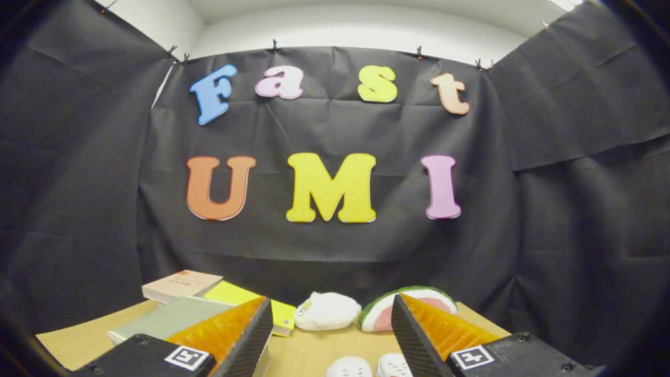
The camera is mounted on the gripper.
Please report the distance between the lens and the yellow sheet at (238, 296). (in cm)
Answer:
about 58.6 centimeters
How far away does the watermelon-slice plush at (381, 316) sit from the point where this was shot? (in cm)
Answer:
about 55.1 centimeters
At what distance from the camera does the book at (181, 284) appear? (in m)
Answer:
about 0.518 meters
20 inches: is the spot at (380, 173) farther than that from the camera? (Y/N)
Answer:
Y
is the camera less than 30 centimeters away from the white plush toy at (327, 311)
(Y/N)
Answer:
N
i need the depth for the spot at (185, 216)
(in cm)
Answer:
about 83.1 centimeters
